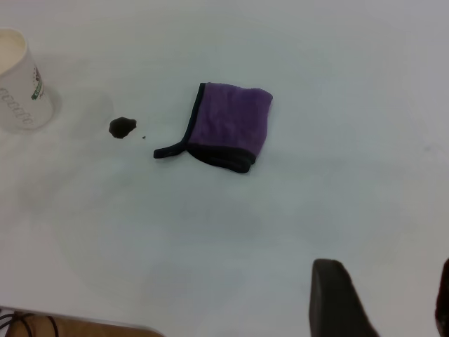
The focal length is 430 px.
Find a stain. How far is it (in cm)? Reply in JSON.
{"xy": [123, 127], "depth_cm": 61.2}
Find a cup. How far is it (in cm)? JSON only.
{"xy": [17, 88], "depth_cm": 54.9}
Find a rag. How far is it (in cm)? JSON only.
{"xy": [229, 126], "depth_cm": 57.9}
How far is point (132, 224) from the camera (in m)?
0.533
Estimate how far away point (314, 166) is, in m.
0.557
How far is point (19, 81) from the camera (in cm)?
54.4
